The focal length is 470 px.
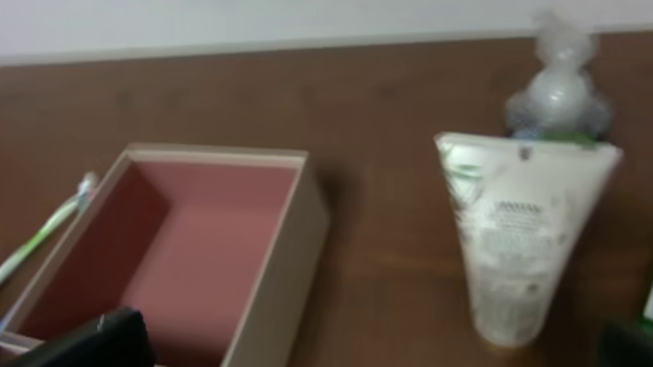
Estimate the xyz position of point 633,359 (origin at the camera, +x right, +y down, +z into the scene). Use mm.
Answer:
(54, 31, 77)

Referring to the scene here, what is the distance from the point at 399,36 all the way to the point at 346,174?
238 mm

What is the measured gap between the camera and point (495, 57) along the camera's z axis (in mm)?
556

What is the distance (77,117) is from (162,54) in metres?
0.157

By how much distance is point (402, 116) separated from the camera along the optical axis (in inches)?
20.83

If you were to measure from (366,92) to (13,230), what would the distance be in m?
0.445

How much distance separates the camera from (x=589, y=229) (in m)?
0.383

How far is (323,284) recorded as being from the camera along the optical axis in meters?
0.418

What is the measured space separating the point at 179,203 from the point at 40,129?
12.57 inches

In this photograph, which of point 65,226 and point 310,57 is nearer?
point 65,226

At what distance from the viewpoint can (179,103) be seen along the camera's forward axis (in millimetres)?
651

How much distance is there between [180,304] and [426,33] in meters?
0.441

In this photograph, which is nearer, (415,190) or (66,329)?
(66,329)

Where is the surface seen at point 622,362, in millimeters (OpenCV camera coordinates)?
(54, 33, 80)

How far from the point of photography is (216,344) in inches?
15.94

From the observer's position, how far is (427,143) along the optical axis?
19.42 inches

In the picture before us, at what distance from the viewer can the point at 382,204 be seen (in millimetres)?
457

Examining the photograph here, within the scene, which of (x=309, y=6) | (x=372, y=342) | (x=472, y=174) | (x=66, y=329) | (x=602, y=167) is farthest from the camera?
(x=309, y=6)

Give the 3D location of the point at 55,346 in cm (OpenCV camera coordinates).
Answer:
(-4.3, 2.6, 7.7)

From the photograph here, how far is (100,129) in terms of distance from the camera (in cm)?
65.7

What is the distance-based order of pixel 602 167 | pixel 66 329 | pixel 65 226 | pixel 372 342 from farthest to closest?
pixel 65 226 → pixel 66 329 → pixel 372 342 → pixel 602 167

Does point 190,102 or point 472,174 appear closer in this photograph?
point 472,174

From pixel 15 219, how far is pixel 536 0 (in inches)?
26.48
